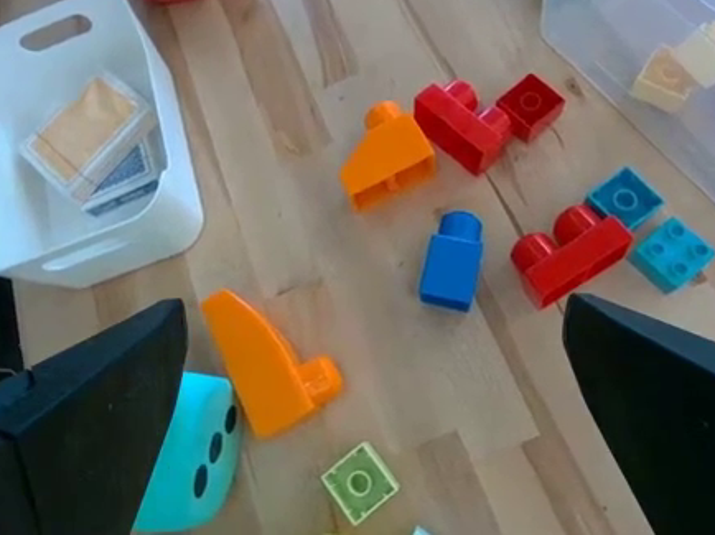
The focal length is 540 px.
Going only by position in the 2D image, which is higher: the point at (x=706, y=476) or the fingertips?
the fingertips
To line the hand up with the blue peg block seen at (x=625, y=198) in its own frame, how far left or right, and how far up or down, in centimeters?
16 to the right, then 4 down
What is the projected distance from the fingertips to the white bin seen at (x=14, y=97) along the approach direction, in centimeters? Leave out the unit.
34
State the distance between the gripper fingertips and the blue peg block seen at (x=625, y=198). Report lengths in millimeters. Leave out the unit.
277
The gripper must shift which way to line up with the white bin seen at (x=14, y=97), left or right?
left
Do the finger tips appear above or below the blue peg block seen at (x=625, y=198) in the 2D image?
below
